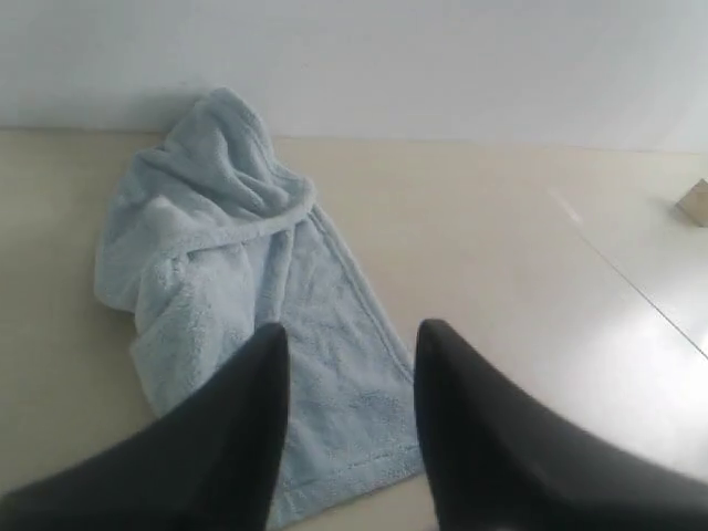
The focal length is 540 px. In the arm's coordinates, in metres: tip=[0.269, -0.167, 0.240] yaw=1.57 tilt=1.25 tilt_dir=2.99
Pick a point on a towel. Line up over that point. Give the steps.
Towel: at (222, 277)
Spot straight below the gripper: below the image
Gap right in the image ≈ -0.009 m
Gap up in the image ≈ 0.255 m
Image right, in the arm's axes = (cos(yaw), sin(yaw)) = (cos(1.57), sin(1.57)) = (0.001, 1.000)
Image up, in the arm's axes = (-sin(yaw), cos(yaw)) = (-1.000, 0.001)
Move = gap right * image right + gap up * image up = -0.009 * (0.001, 1.000) + 0.255 * (-1.000, 0.001) = (-0.255, -0.009) m
Target = tip + move = (0.269, -0.167) + (-0.255, -0.009) = (0.014, -0.176) m
Distance to move = sqrt((-0.255)^2 + (-0.009)^2) = 0.255 m
Lined up before moving (within 0.02 m)? 0.255 >= 0.02, so no
